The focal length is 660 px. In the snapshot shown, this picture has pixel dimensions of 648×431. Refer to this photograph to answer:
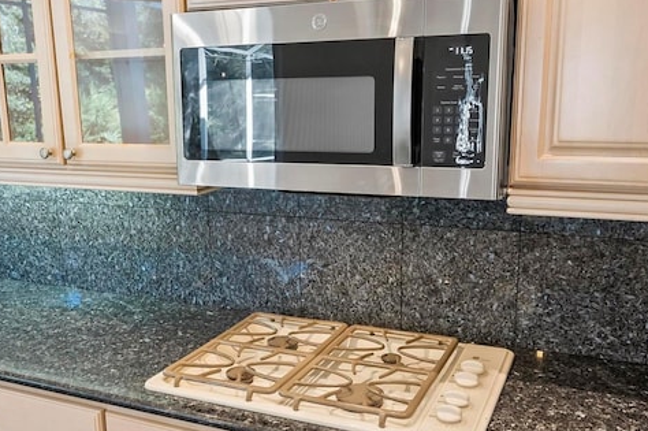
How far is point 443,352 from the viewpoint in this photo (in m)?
1.52

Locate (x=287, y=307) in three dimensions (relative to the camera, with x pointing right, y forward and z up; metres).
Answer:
(-0.10, 1.83, -0.25)

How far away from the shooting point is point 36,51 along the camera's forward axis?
1.66m

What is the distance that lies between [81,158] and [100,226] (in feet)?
1.38

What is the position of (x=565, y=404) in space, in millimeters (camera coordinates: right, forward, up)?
(477, 1319, -374)

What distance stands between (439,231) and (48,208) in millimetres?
1263

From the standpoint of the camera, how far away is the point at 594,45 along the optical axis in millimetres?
1174

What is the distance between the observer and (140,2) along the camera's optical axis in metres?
1.56

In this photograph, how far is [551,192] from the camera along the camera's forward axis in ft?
4.09

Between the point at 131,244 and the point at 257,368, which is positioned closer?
the point at 257,368

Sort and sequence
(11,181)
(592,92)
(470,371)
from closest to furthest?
(592,92), (470,371), (11,181)

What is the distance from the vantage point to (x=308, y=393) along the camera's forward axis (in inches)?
51.9

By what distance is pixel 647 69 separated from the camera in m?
1.14

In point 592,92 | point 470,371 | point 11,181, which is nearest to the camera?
point 592,92

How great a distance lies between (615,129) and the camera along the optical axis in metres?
1.18

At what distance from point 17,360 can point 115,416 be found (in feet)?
1.12

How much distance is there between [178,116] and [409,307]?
74cm

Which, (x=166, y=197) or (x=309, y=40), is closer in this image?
(x=309, y=40)

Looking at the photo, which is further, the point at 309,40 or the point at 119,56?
the point at 119,56

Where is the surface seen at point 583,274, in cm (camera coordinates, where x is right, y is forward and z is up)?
(58, 151, -13)

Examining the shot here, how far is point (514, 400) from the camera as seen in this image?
1.33 m

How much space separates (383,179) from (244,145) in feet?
1.07

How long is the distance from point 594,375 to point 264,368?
0.72m
